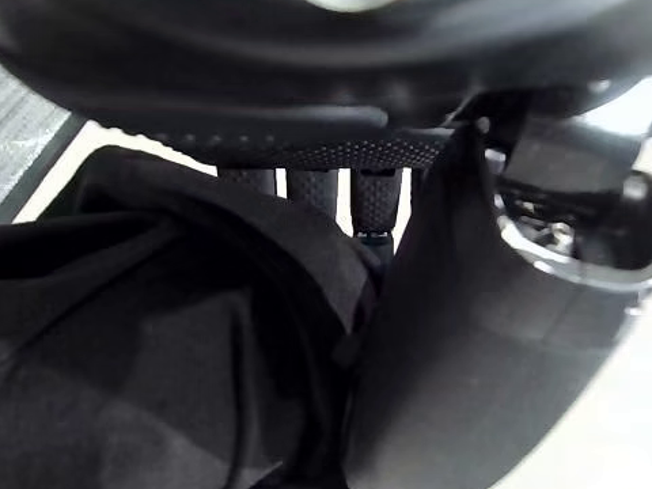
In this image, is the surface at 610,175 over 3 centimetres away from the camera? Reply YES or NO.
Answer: YES
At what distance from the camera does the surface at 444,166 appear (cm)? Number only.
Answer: 6.7
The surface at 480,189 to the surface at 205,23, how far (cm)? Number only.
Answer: 4.2
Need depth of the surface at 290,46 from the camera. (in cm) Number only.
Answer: 5.1
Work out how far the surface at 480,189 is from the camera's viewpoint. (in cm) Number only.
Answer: 5.9
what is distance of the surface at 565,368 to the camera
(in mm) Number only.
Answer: 62
